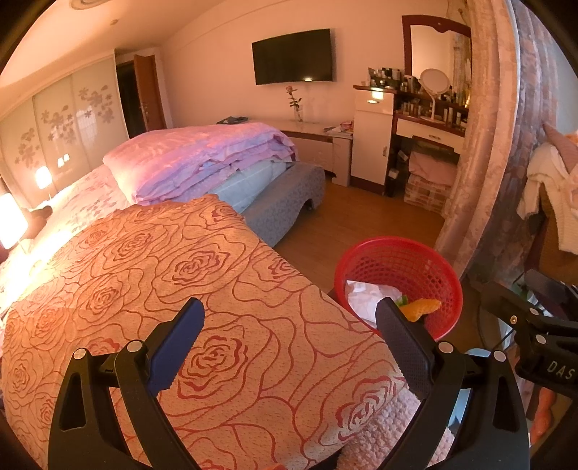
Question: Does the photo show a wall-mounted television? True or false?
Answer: true

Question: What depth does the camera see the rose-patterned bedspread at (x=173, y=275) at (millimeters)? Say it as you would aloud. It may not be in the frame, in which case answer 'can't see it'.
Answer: two hundred sixty millimetres

